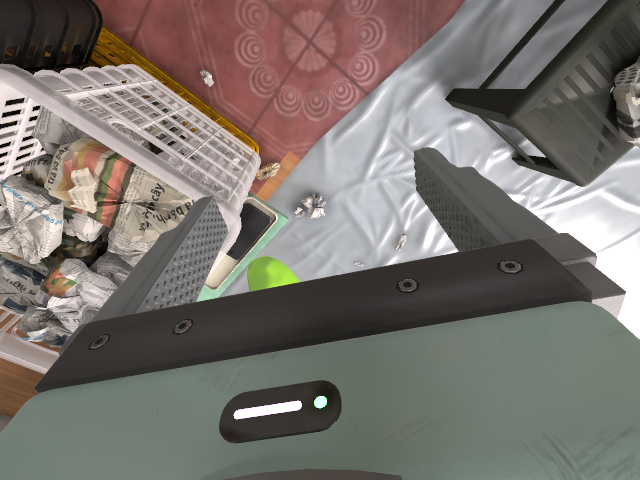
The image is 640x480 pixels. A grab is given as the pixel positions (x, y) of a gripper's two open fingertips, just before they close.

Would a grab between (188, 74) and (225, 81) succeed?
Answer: No

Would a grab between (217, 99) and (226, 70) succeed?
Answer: No

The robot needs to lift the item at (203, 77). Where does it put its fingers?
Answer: [[199, 84], [215, 71]]

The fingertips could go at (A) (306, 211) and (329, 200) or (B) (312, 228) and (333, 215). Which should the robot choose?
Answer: A

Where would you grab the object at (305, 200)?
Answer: [[299, 195], [327, 209]]

